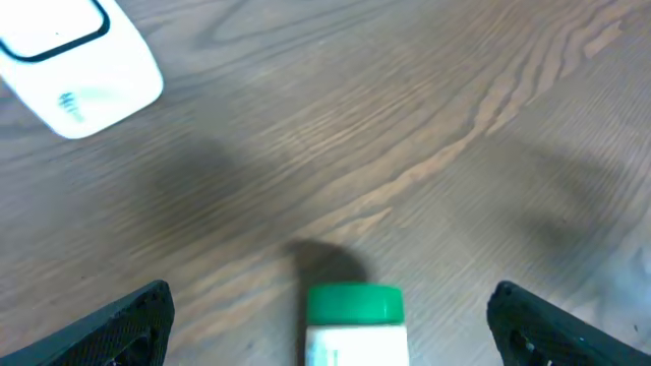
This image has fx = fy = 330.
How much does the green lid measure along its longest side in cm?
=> about 5.9 centimeters
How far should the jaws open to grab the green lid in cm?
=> about 2.3 centimeters
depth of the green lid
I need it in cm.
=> about 19.9 centimeters
